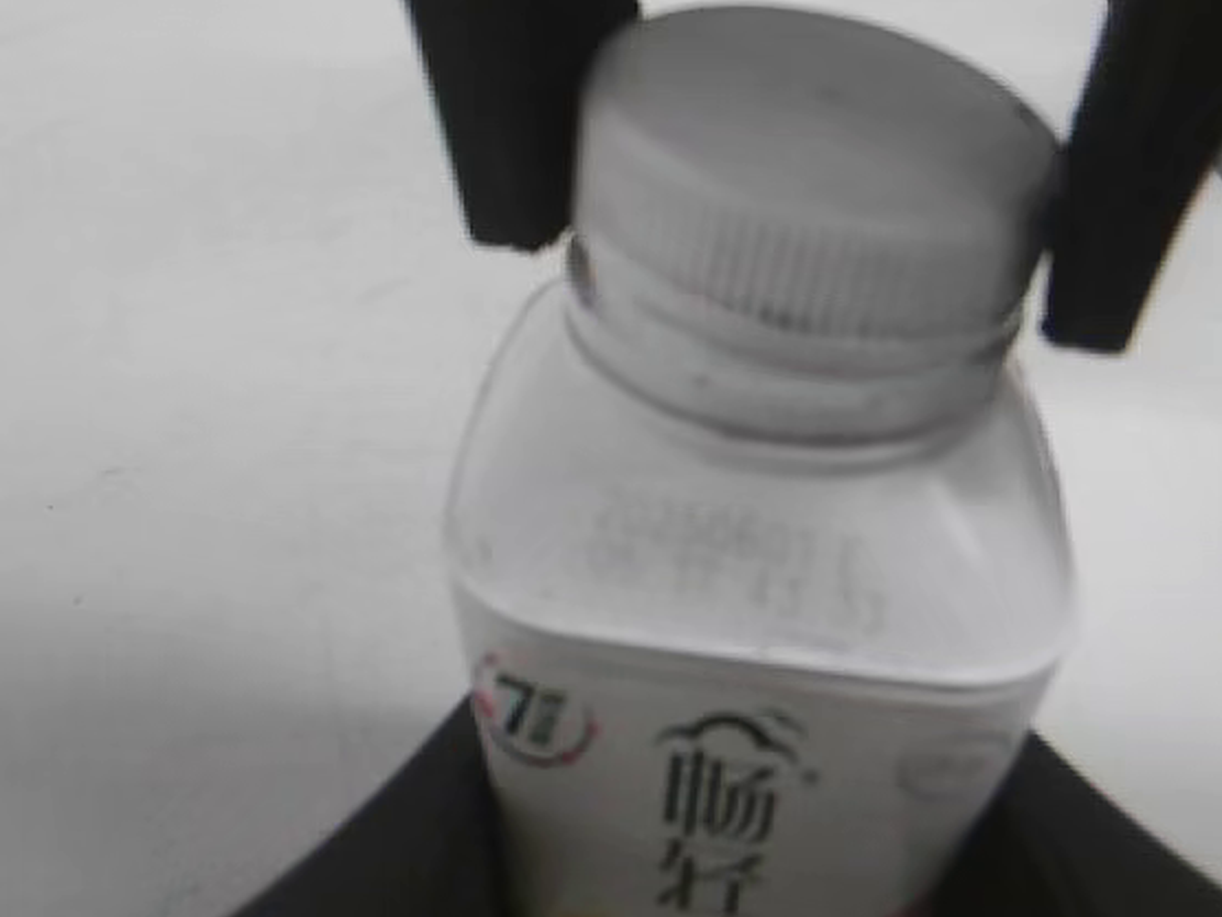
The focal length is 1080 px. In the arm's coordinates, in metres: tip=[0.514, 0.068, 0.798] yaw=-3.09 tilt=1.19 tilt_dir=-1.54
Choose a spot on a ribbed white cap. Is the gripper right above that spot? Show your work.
Ribbed white cap: pixel (816, 185)
Going straight down, the gripper lands at: (727, 753)
Error right in the image ≈ 0.000 m
Error up in the image ≈ 0.004 m
Image right, in the arm's axes = (cos(yaw), sin(yaw)) = (cos(-3.09), sin(-3.09)) = (-0.999, -0.052)
Image up, in the arm's axes = (-sin(yaw), cos(yaw)) = (0.052, -0.999)
Move = error right * image right + error up * image up = 0.000 * (-0.999, -0.052) + 0.004 * (0.052, -0.999) = (0.000, -0.004) m
Goal = tip + move = (0.514, 0.068) + (0.000, -0.004) = (0.514, 0.064) m
Distance to move = sqrt(0.000^2 + (-0.004)^2) = 0.004 m
Lined up (within 0.02 m)? 0.004 < 0.02, so yes
